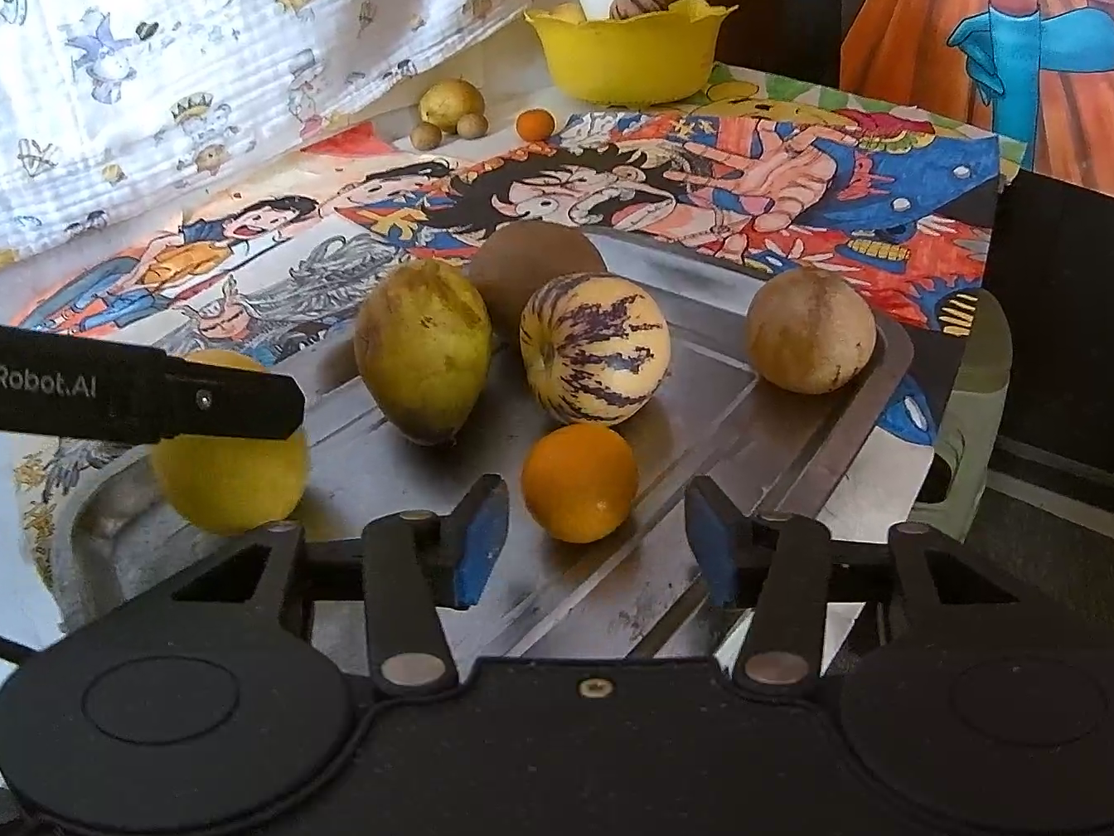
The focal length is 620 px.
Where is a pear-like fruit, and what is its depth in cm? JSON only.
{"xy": [421, 328], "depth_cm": 20.1}
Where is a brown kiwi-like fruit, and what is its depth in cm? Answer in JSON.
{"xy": [527, 254], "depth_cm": 24.3}
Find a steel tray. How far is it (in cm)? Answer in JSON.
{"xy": [623, 595], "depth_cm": 15.7}
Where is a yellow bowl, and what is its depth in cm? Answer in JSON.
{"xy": [646, 59], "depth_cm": 52.8}
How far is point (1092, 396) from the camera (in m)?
0.759
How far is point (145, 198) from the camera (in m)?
0.365
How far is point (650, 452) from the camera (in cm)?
20.2
